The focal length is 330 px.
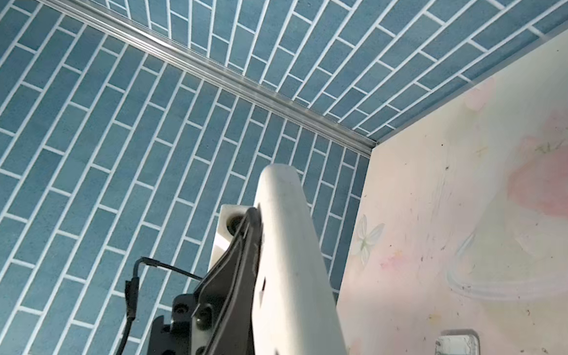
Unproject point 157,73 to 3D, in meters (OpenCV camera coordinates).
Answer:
(-0.267, -0.209, 0.742)

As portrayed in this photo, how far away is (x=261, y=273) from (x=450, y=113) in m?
0.51

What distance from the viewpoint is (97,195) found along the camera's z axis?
2.153 ft

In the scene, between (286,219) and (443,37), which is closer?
(286,219)

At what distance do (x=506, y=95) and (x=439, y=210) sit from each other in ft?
0.56

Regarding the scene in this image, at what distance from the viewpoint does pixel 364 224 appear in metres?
0.68

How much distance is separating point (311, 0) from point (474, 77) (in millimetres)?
295

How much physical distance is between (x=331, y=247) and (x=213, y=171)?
1.027ft

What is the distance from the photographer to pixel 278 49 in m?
0.64

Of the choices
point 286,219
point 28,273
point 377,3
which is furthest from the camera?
point 28,273

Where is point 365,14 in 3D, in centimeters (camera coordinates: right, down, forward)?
(12.7, -23.2, 50.3)

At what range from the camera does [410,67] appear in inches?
22.39

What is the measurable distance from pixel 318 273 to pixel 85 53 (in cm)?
77.9

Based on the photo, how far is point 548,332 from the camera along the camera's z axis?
0.898ft

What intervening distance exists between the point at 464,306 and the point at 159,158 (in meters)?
0.60

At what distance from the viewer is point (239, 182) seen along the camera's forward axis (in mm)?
737

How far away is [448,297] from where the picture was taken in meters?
0.40

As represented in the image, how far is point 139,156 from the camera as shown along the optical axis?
0.69 metres

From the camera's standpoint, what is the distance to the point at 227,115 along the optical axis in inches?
30.08

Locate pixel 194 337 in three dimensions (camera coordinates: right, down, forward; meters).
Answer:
(-0.046, 0.078, 0.173)

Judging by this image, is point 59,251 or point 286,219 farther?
point 59,251

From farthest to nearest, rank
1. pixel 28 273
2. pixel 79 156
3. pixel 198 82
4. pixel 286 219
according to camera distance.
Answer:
pixel 198 82 > pixel 79 156 > pixel 28 273 > pixel 286 219

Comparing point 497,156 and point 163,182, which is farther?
point 163,182
